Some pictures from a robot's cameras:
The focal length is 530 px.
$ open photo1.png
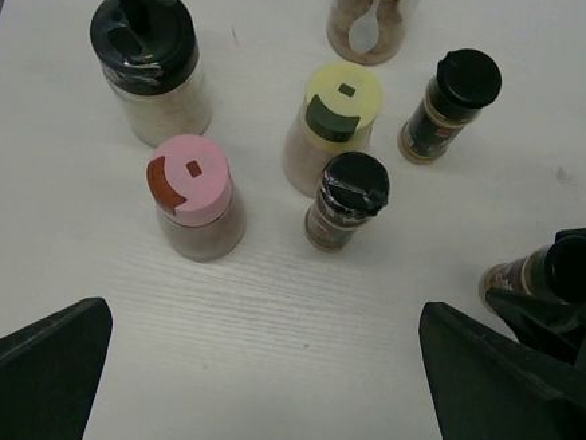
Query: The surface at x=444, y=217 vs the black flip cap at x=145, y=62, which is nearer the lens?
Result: The black flip cap at x=145, y=62.
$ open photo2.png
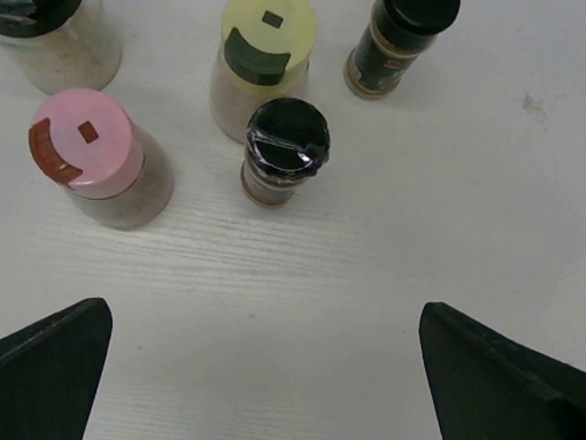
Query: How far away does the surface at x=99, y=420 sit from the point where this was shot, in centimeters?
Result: 32.1 centimetres.
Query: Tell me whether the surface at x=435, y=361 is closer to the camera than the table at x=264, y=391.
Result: Yes.
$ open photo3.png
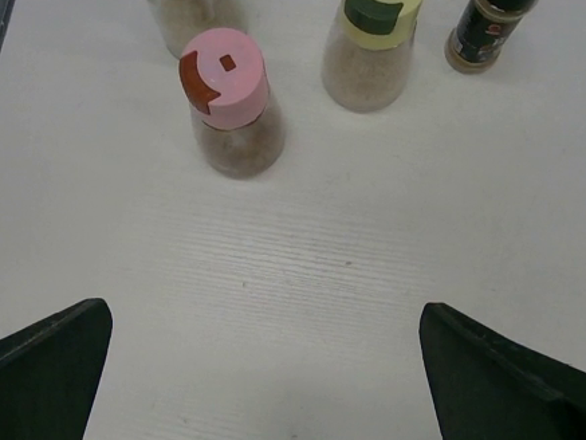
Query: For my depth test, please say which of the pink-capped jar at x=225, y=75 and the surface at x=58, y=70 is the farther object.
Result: The surface at x=58, y=70.
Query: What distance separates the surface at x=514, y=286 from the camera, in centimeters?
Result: 36.2 centimetres.
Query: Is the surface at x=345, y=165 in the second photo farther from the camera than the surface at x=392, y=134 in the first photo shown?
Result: No.
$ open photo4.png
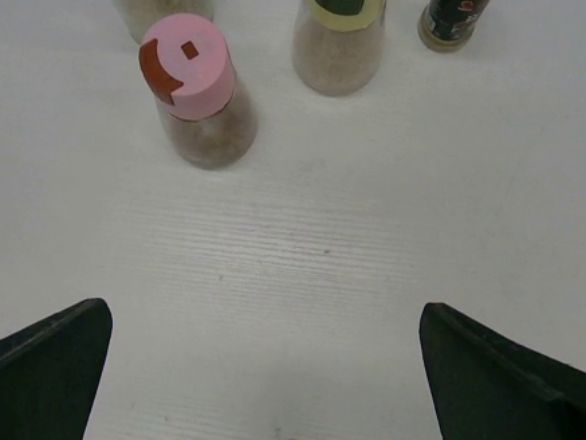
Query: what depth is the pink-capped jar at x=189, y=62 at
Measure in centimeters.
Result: 27.2 centimetres.
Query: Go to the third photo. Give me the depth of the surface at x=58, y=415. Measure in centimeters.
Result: 11.4 centimetres.
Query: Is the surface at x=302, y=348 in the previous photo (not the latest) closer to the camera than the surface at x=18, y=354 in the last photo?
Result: No.
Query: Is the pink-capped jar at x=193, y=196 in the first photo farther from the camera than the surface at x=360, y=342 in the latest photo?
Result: No.
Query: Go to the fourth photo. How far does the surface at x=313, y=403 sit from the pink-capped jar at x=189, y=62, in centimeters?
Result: 22.4 centimetres.
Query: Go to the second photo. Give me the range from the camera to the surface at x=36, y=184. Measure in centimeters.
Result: 33.6 centimetres.
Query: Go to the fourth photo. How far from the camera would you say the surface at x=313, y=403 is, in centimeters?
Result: 34.1 centimetres.
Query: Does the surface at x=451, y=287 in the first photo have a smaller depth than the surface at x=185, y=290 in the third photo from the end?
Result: No.
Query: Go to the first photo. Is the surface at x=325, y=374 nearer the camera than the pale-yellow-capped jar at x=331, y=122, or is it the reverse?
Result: The pale-yellow-capped jar at x=331, y=122.
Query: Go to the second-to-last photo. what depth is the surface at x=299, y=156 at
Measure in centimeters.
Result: 38.6 centimetres.
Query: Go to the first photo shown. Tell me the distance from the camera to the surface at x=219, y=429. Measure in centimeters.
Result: 35.8 centimetres.
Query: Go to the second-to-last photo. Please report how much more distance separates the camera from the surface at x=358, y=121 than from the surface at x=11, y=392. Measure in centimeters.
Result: 29.6 centimetres.
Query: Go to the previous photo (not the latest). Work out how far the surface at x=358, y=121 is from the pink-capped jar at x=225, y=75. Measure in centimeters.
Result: 13.6 centimetres.
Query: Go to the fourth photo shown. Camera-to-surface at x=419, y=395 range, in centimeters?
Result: 34.3 centimetres.
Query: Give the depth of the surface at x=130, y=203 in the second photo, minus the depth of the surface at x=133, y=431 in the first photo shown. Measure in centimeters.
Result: -5.9 centimetres.
